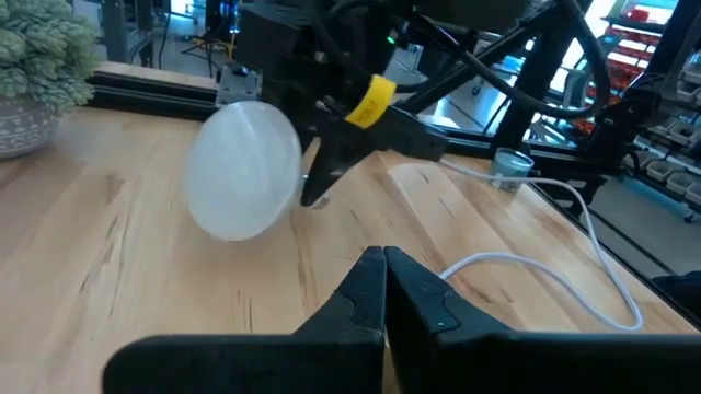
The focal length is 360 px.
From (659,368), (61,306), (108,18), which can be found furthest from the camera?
(108,18)

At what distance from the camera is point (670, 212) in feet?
8.483

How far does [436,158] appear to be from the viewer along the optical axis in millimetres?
229

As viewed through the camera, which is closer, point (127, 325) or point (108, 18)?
point (127, 325)

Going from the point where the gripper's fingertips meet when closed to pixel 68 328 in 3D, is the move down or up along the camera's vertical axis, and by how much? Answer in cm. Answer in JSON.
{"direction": "down", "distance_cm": 5.0}

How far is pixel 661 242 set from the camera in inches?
83.43

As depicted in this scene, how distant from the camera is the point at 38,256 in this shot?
222 millimetres

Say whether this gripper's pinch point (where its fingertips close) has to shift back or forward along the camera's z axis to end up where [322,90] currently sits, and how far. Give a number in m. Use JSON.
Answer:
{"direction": "forward", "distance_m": 0.108}

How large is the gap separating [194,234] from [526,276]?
0.969 feet

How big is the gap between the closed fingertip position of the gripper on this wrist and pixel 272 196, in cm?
12.5

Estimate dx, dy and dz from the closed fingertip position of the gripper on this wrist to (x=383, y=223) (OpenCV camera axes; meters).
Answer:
(0.020, 0.004, 0.239)

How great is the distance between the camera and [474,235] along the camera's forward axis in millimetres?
371

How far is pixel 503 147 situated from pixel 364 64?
1.324ft

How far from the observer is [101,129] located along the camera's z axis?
367 mm

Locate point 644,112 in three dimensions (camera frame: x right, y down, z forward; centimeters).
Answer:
(49.2, -14.9, 59.2)

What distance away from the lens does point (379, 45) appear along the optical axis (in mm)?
231

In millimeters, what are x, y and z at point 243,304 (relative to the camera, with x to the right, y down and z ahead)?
(-71, 68, 230)

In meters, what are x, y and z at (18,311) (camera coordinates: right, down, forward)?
(-0.182, 0.060, 0.191)

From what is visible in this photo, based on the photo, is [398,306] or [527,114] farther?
[527,114]

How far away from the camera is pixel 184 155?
1.187 ft

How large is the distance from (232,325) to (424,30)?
22.2 centimetres

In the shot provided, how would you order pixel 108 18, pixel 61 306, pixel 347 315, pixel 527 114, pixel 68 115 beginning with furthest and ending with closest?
pixel 108 18 → pixel 527 114 → pixel 68 115 → pixel 61 306 → pixel 347 315

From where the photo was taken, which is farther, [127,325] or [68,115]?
[68,115]

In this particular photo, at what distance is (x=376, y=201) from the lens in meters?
0.380

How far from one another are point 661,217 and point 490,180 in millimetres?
2787

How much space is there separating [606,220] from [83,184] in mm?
2686

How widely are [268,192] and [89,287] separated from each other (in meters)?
0.123
